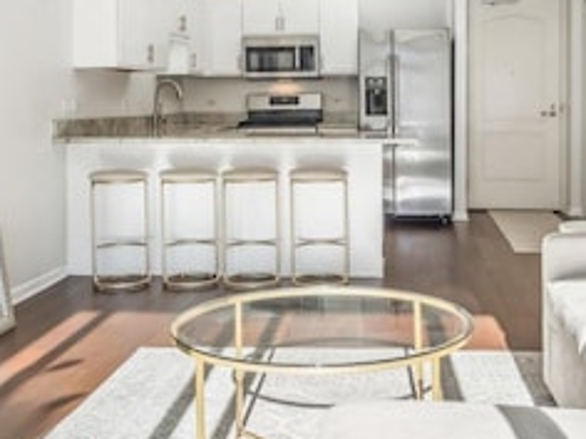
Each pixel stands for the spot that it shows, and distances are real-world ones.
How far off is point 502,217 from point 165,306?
391 cm

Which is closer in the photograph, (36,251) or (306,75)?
(36,251)

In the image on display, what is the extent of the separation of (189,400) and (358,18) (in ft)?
16.2

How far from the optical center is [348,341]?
245 cm

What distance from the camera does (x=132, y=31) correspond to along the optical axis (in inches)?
209

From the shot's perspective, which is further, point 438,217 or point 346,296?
point 438,217

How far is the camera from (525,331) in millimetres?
3786

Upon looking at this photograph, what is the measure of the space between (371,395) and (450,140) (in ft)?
14.2

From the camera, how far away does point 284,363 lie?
79.4 inches

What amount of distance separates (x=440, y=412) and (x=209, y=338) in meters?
0.85

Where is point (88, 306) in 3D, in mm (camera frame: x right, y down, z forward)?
(-1127, 460, 4467)

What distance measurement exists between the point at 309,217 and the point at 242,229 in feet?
1.46

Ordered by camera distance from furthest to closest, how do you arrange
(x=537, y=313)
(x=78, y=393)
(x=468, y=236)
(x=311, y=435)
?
(x=468, y=236) → (x=537, y=313) → (x=78, y=393) → (x=311, y=435)

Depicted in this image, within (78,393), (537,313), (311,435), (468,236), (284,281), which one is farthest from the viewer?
(468,236)

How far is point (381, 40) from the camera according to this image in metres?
6.83

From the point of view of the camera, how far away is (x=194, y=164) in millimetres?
5147

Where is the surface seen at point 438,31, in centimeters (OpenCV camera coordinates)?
(132, -171, 676)

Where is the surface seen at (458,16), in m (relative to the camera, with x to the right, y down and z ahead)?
(1.49, -1.83, 6.68)

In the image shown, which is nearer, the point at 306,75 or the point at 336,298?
the point at 336,298

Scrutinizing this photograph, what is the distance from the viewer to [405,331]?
244 centimetres

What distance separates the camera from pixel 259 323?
2522mm

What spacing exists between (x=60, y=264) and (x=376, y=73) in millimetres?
3278

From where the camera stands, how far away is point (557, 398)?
2.82 metres
